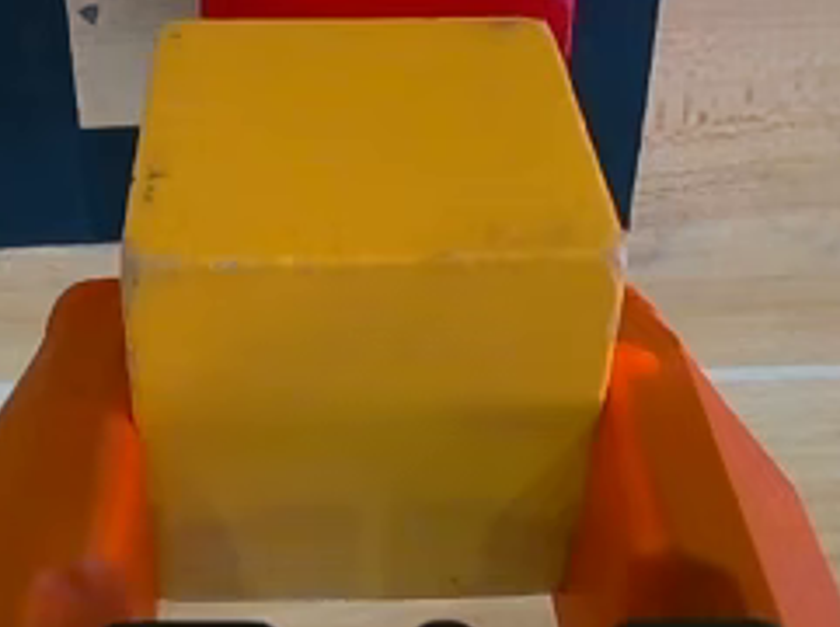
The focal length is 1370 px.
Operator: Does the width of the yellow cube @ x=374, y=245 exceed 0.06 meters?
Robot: Nope
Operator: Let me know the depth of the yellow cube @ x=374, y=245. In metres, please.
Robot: 0.109
